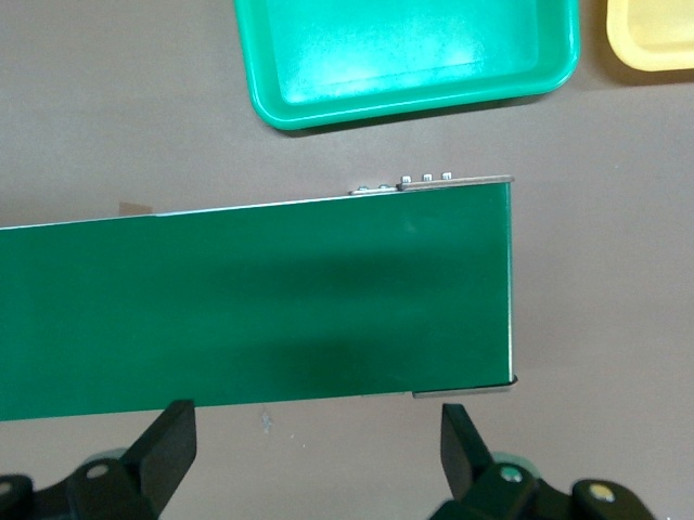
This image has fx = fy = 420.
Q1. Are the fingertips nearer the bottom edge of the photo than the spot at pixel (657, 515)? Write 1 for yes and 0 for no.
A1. 0

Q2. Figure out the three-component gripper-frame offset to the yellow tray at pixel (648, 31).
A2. 25.0 centimeters to the right, 22.1 centimeters up and 19.0 centimeters forward

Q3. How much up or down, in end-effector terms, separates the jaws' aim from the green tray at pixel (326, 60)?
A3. 20.2 centimeters up

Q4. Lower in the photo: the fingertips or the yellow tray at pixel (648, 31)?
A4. the fingertips

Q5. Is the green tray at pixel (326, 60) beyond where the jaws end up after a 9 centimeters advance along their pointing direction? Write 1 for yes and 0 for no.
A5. 1

